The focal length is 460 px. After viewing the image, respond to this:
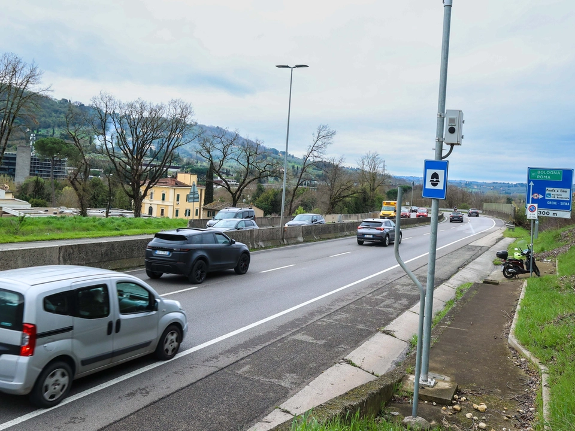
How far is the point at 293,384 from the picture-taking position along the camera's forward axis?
261 inches

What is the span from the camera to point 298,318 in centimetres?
1044

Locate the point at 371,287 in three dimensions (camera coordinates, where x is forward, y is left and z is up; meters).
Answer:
(14.77, -2.66, -2.28)

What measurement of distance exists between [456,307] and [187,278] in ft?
25.7

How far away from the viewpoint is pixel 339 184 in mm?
73375

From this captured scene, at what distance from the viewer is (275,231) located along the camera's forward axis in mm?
26078

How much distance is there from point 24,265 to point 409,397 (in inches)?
436

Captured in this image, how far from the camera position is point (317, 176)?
7669 centimetres

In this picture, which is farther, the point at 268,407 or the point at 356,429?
the point at 268,407

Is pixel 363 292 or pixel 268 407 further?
pixel 363 292

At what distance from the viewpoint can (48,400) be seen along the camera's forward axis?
547 centimetres

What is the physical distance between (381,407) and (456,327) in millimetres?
4479

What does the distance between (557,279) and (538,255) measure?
30.4ft

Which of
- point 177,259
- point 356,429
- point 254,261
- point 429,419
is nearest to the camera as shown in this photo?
point 356,429

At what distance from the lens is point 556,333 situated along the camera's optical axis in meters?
7.48

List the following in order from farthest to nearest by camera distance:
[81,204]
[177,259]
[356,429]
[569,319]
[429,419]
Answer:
[81,204]
[177,259]
[569,319]
[429,419]
[356,429]

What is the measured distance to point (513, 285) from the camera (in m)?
14.6

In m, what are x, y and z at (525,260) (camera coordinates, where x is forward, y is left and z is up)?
(16.89, -8.67, -1.65)

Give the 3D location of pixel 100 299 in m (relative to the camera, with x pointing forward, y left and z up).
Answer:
(6.21, 2.50, -1.13)

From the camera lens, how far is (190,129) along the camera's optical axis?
187ft

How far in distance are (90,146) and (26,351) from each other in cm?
5670

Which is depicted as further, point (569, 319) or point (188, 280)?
point (188, 280)

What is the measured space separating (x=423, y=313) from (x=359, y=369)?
2.14 m
